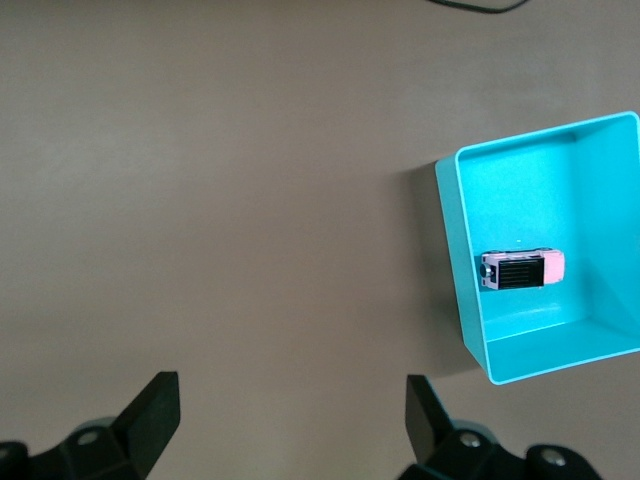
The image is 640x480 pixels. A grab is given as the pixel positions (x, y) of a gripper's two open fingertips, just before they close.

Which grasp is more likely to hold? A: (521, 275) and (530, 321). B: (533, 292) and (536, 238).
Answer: B

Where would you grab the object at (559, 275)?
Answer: [[514, 243], [518, 290]]

